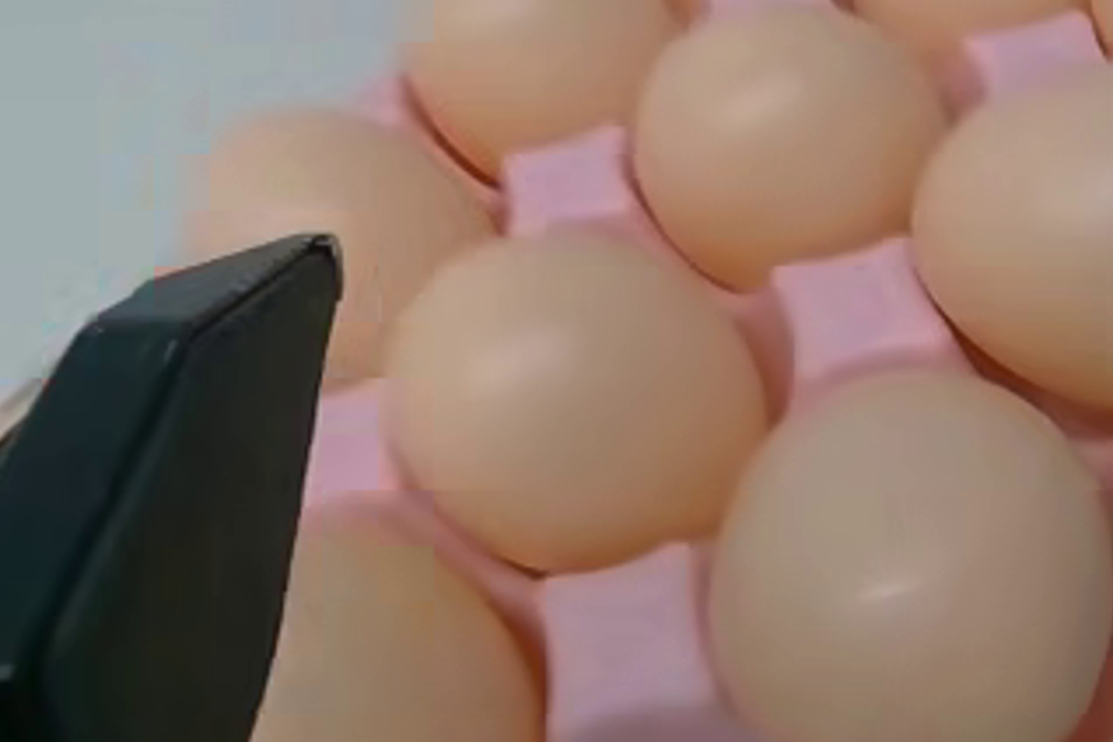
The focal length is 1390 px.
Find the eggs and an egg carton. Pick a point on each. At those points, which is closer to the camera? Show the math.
Eggs: at (894, 579), depth ≈ 12.6 cm
Egg carton: at (796, 316), depth ≈ 16.1 cm
Depths: 12.6 < 16.1
Closer: eggs
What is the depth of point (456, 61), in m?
0.20
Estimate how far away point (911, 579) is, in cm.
12.5
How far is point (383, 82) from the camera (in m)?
0.21
